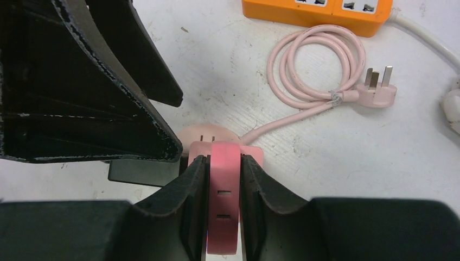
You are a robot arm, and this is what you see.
With x increasing rightward, is the step dx from the orange power strip at (361,16) to the image centre positive?

no

To spot the orange power strip at (361,16) near the beginning of an edge-to-edge sweep of the photo, should the sweep begin at the right or left edge?

right

Suppose a toy car drives from the plug at (377,92) straight to the photo's right side. Does it have to cross the middle of the photo?

no

